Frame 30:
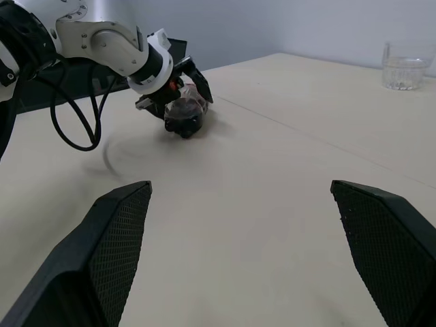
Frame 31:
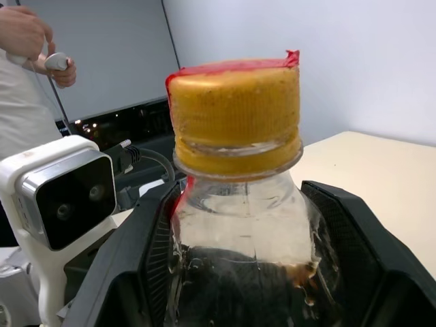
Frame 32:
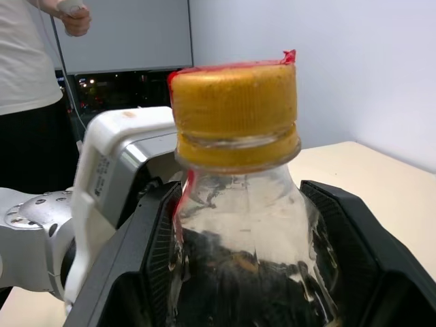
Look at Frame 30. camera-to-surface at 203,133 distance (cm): 43.5
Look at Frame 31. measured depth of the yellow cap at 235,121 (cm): 6.0
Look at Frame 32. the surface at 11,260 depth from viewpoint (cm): 17.0
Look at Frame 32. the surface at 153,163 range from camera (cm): 9.9
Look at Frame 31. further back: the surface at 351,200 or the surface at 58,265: surface at 58,265
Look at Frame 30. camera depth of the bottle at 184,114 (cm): 41.0
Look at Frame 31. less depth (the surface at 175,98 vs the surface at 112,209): surface at 175,98
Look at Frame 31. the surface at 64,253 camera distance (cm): 14.3
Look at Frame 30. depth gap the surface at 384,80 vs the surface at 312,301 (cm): 37.1
